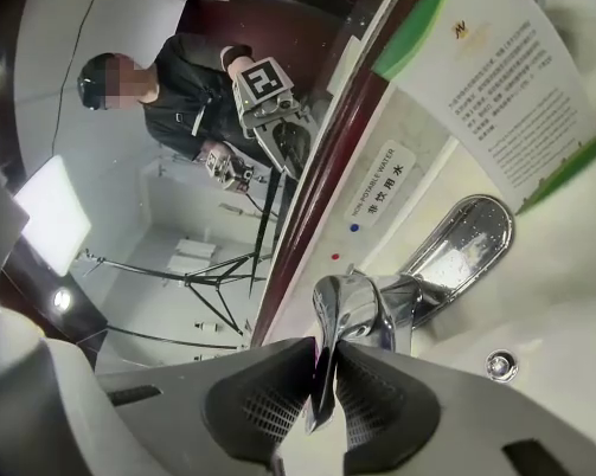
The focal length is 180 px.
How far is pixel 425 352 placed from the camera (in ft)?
0.42

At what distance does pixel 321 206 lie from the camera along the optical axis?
0.626 feet

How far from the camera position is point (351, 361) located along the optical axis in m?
0.07

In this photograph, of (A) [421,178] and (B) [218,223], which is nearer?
(A) [421,178]

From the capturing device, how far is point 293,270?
25.6 cm

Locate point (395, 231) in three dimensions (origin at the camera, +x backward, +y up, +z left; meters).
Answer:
(-0.202, 0.009, -0.121)

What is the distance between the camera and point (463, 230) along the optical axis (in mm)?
119

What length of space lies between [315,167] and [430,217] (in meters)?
0.13

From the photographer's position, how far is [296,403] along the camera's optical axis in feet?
0.26

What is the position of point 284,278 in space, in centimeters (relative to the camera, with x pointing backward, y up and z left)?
(-26.8, -6.2, 2.0)

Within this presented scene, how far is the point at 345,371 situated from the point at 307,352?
0.079 feet

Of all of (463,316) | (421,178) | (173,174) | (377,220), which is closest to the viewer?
(463,316)

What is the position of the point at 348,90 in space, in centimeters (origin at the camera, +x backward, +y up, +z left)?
(-12.1, 12.3, -3.8)

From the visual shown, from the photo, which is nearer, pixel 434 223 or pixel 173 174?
pixel 434 223

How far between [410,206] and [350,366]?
0.612 ft

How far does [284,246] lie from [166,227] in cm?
222.9

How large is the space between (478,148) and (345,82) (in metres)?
0.11

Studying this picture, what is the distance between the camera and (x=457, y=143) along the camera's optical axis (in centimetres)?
13.3

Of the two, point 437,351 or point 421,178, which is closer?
point 437,351

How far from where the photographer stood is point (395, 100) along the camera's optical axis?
0.12m

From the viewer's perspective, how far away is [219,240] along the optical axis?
2.02 meters

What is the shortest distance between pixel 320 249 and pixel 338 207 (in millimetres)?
66

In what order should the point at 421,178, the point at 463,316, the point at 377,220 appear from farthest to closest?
the point at 377,220 > the point at 421,178 > the point at 463,316
